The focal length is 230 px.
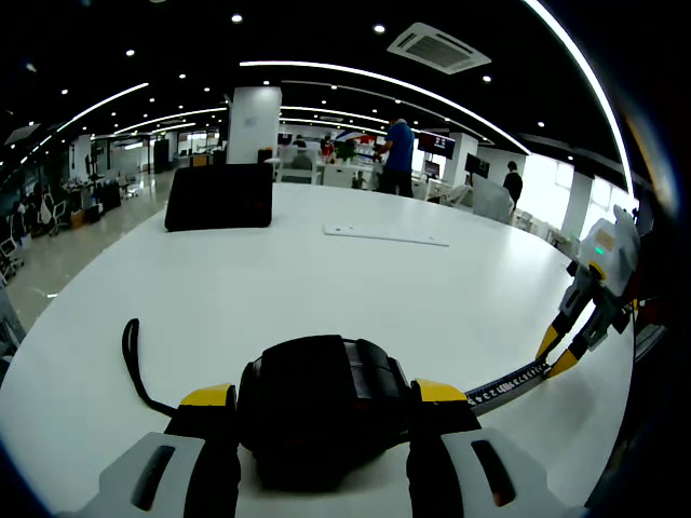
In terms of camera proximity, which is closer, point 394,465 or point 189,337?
point 394,465

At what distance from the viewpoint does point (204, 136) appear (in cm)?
452.2

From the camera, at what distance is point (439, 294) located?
295 mm

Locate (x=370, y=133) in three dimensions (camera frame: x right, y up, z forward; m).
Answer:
(1.036, 3.895, 5.373)

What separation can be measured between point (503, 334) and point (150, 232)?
2.055 feet

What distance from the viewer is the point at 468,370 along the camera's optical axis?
0.18 m

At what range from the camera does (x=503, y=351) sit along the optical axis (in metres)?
0.20

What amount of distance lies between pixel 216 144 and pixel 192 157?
0.70 metres

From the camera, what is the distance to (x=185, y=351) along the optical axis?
0.16 meters

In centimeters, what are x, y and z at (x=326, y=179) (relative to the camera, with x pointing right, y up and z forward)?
(-8.5, 130.6, 293.8)

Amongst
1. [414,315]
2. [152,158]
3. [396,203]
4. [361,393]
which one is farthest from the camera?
[152,158]

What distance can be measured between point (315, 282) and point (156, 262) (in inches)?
9.58

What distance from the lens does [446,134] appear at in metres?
5.17

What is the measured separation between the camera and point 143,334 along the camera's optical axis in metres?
0.16

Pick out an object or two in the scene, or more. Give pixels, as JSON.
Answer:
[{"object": "air vent", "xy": [438, 48]}]

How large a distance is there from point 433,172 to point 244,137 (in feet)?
13.03

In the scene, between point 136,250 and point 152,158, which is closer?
point 136,250

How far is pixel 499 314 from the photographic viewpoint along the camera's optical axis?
0.875 feet
